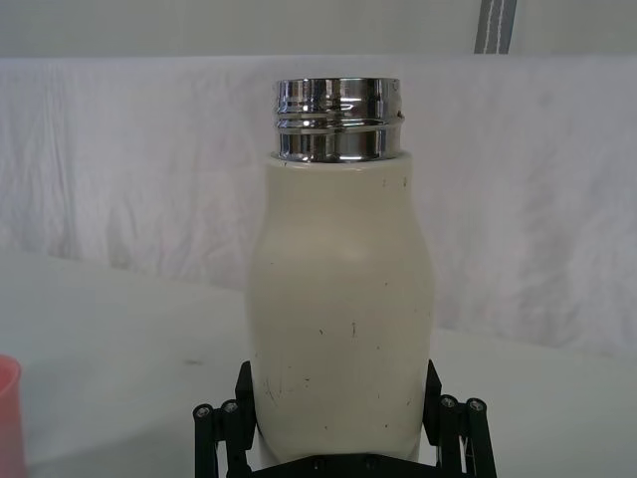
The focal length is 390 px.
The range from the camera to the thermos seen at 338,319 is 0.116 m.
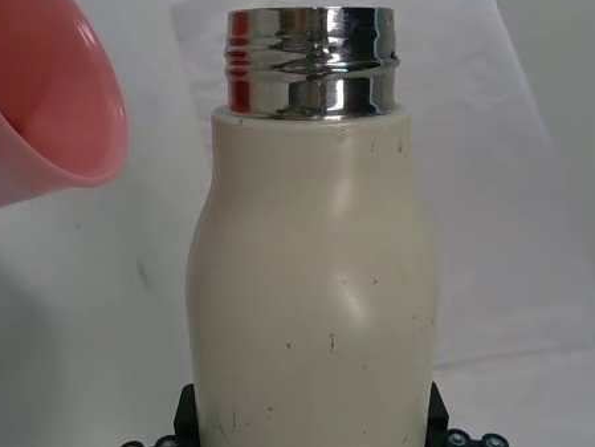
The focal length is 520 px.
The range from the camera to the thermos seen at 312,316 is 0.113 m.
